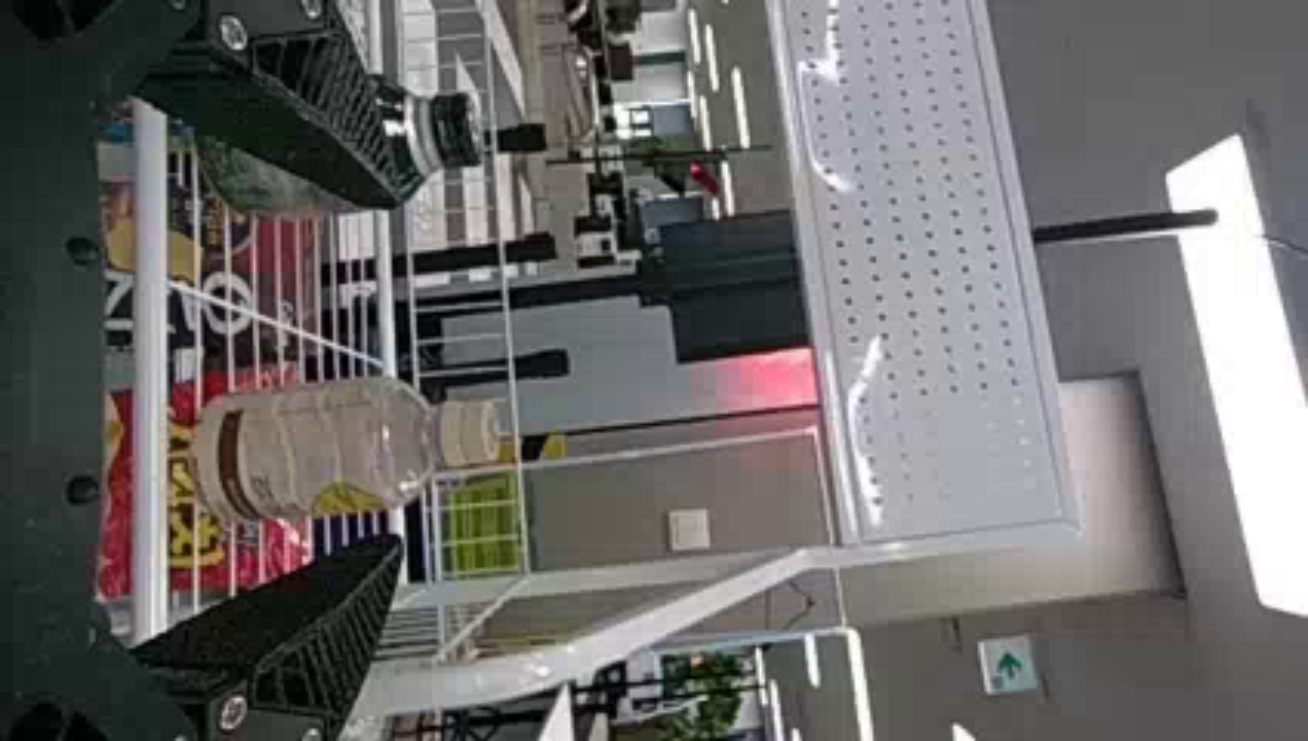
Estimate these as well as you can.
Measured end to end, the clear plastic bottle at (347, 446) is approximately 13.2 cm.
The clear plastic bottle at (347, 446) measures 5.8 cm across.
